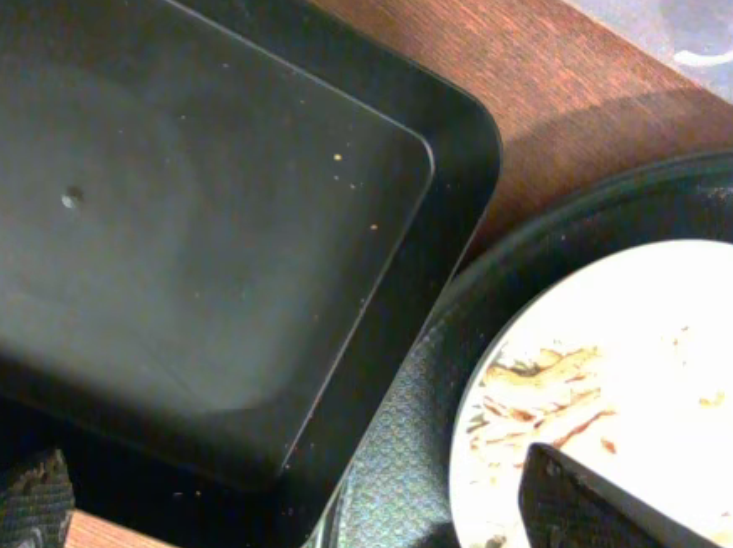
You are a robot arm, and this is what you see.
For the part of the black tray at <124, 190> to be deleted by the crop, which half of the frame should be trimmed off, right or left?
Left.
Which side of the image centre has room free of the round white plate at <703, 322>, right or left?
Left.
